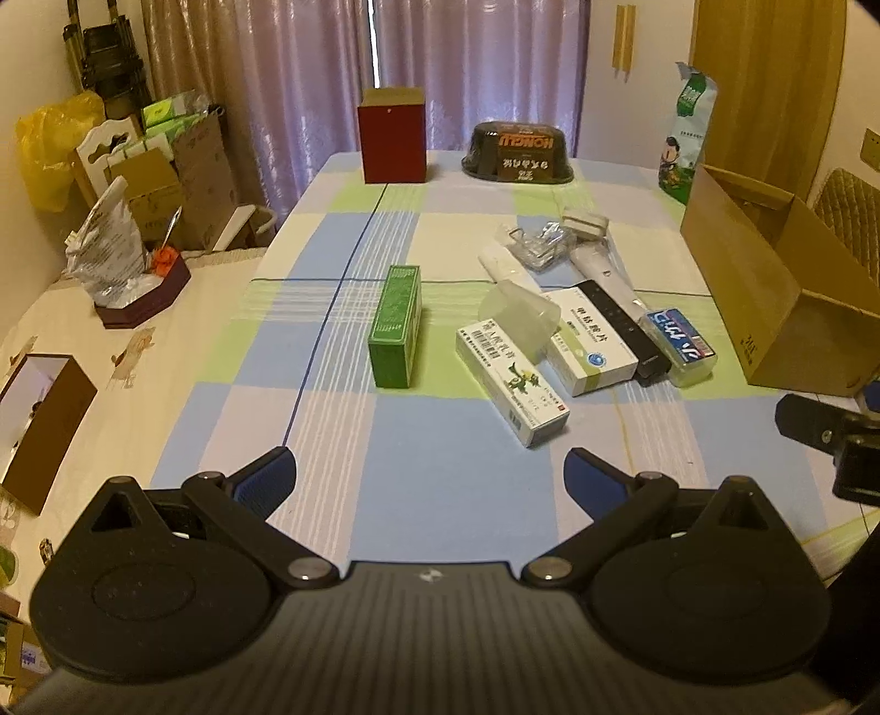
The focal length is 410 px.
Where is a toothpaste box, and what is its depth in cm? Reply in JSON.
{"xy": [529, 406], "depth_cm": 31.3}
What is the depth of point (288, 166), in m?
1.596
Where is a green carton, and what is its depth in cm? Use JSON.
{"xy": [392, 339], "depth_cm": 32.6}
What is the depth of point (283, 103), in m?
1.385
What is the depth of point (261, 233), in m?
1.530
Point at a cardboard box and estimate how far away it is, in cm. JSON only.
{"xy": [780, 291], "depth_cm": 28.9}
